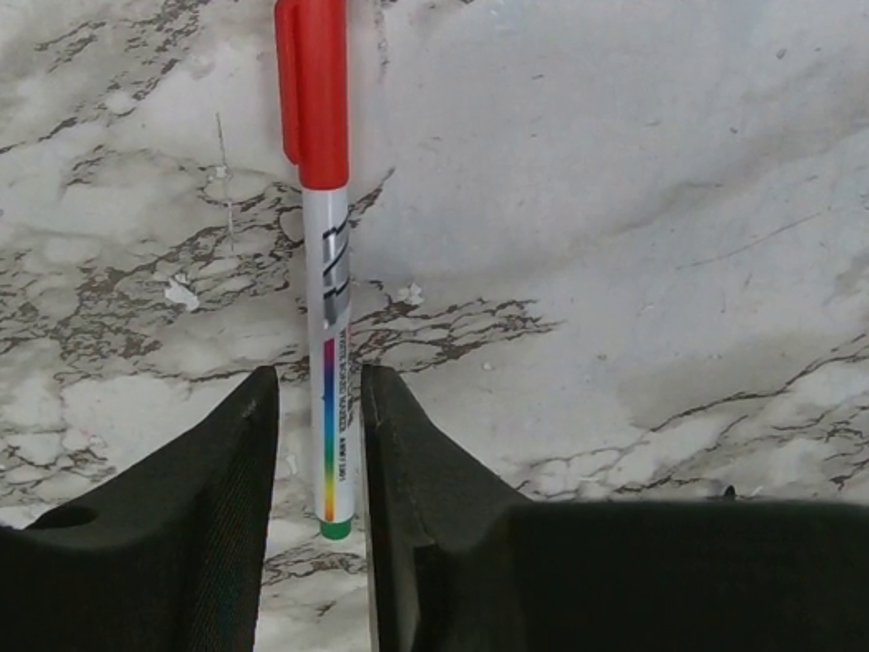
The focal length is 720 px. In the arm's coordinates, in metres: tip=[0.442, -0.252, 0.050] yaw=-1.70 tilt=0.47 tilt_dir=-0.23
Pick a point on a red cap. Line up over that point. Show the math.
Red cap: pixel (320, 91)
Where the gripper would land: (319, 330)
Gap right in the picture ≈ 0.001 m
Gap up in the picture ≈ 0.056 m
Picture right, in the arm's axes = (cos(yaw), sin(yaw)) = (cos(-1.70), sin(-1.70)) = (-0.129, -0.992)
Picture up, in the arm's axes = (-sin(yaw), cos(yaw)) = (0.992, -0.129)
Move = gap right · picture right + gap up · picture up = 0.001 · (-0.129, -0.992) + 0.056 · (0.992, -0.129) = (0.055, -0.008) m
Target = tip + move = (0.442, -0.252) + (0.055, -0.008) = (0.497, -0.260) m
Length of the move = √(0.055² + (-0.008)²) = 0.056 m
Lined up before moving (within 0.02 m)? 0.056 ≥ 0.02, so no
